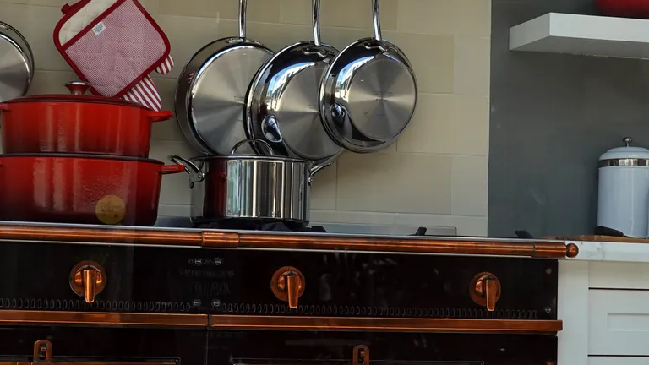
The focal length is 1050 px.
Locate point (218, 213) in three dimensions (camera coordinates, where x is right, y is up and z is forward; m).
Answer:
(-0.16, -0.05, 1.63)

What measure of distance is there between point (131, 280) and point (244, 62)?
0.56 m

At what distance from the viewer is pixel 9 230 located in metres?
1.42

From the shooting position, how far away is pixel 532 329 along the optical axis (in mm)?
1555

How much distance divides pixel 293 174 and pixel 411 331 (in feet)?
1.05

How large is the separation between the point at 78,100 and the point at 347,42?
0.54m

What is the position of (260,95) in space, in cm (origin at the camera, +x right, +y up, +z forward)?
(-11, 15, 187)

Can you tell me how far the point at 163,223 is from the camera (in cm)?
157

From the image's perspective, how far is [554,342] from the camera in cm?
157

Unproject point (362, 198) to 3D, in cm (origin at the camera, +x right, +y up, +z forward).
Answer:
(7, -3, 186)

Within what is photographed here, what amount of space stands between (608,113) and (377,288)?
20.6 inches

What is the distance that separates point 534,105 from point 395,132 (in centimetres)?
25

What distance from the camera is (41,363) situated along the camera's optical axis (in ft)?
4.63

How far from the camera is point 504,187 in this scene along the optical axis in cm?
182

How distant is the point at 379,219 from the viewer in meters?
1.86

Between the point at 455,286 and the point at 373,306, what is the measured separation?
13 cm

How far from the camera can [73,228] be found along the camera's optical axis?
144cm

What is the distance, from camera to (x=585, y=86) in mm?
1754

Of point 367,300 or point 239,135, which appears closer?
point 367,300

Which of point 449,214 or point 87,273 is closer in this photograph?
point 87,273

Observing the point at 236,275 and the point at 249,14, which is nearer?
the point at 236,275
